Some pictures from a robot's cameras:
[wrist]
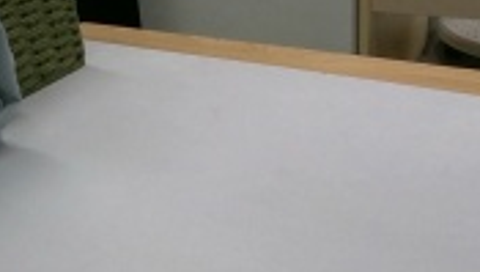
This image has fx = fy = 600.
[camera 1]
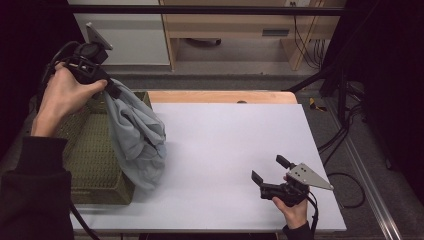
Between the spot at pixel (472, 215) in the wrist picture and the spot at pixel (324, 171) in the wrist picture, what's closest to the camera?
the spot at pixel (472, 215) in the wrist picture
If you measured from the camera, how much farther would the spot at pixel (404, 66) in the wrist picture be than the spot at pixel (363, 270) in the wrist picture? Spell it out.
twenty-six centimetres
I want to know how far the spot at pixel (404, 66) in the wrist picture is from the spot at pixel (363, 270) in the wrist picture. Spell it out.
thirty centimetres
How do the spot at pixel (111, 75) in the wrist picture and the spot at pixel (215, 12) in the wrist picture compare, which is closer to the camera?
the spot at pixel (111, 75) in the wrist picture
